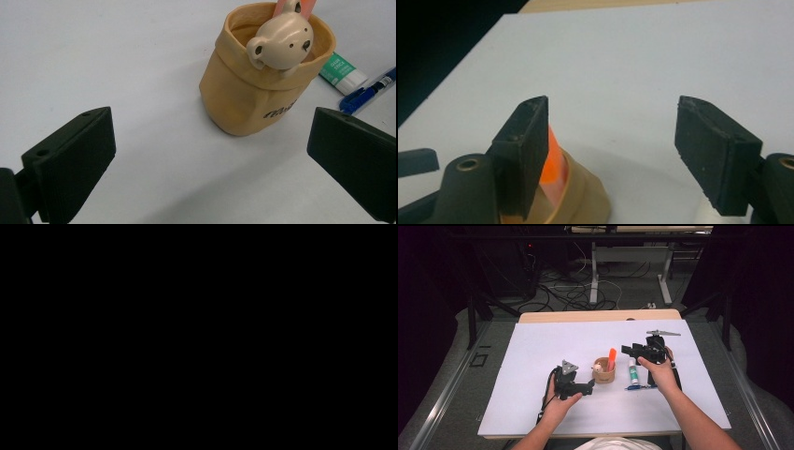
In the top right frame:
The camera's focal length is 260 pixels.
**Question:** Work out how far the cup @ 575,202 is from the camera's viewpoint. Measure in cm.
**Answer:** 16.2 centimetres.

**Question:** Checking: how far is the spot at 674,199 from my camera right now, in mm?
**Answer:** 203 millimetres.

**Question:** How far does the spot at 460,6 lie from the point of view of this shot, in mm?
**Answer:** 1068 millimetres.

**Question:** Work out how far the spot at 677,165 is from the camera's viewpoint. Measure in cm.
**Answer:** 21.7 centimetres.

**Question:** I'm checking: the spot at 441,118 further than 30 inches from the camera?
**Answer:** No.

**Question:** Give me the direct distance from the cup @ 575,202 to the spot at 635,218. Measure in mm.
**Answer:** 68 millimetres.

